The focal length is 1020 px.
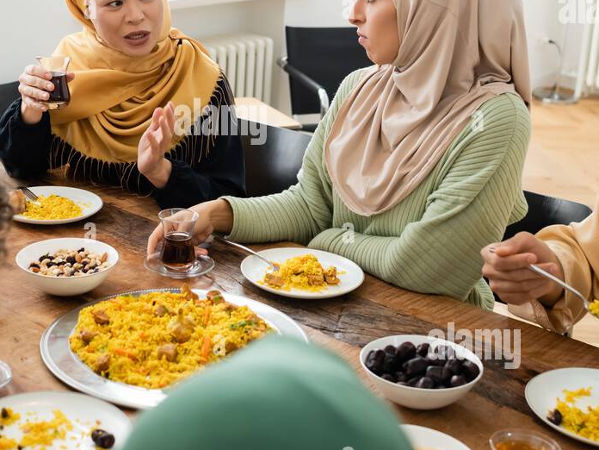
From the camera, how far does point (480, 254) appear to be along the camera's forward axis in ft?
7.02

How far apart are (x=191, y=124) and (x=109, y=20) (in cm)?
36

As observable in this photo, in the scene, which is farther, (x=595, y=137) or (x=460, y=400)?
(x=595, y=137)

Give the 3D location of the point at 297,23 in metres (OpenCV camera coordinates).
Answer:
(-0.01, -1.06, 5.34)

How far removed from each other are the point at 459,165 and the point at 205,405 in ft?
4.96

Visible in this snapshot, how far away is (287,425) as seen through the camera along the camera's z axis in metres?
0.74

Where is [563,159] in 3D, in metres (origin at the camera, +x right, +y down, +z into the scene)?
(1.53, -0.38, 6.02)

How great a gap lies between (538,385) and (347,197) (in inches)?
31.4

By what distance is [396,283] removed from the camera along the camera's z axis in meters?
2.11

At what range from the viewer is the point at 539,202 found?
251cm

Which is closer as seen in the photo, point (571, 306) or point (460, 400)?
point (460, 400)

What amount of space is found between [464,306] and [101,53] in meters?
1.31

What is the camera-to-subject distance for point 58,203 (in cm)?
237

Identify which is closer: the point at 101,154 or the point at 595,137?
the point at 101,154

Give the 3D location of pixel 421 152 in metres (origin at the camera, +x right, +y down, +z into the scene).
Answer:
(0.27, -0.16, 2.26)

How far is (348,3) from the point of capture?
547 cm

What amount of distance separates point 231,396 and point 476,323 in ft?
4.04

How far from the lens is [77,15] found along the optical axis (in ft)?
9.33

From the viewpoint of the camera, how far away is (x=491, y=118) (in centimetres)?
219

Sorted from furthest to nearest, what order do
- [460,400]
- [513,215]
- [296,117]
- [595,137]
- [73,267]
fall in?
[595,137], [296,117], [513,215], [73,267], [460,400]

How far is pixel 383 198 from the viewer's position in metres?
2.29

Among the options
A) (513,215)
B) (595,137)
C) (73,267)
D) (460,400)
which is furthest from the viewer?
(595,137)

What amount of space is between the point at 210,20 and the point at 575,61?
3.25 meters
